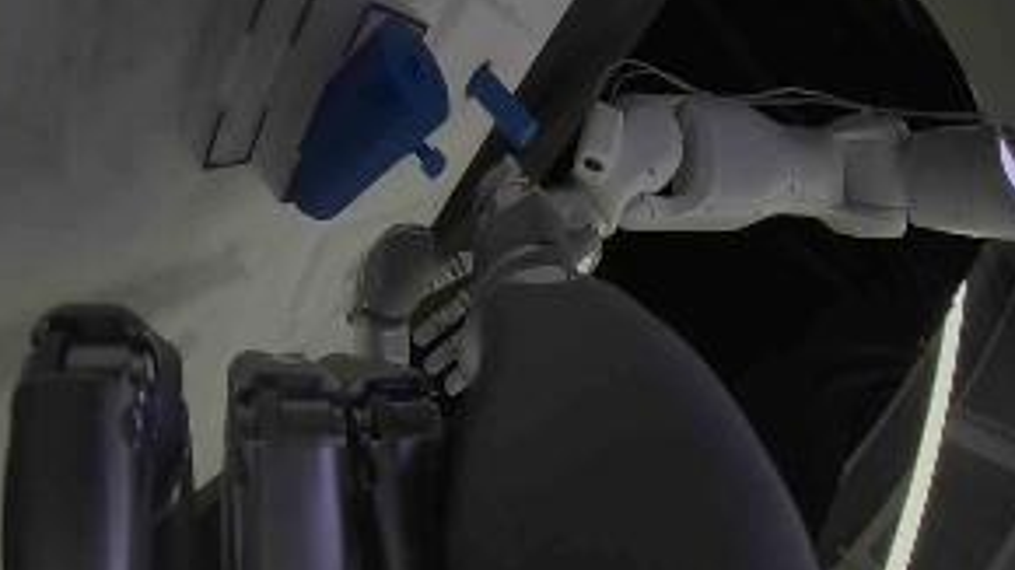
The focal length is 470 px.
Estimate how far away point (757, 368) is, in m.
1.144
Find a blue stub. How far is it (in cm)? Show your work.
Position in the image: (383, 106)
Opposite edges: (307, 211), (437, 69)
Apparent size = √((437 − 307)² + (211 − 69)²) = 193 px
True size ≈ 6.1 cm
Depth = focal length × true size ÷ apparent size = 470 × 6.1 ÷ 193 = 14.9 cm
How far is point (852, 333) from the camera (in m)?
1.092
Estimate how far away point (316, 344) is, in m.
0.346
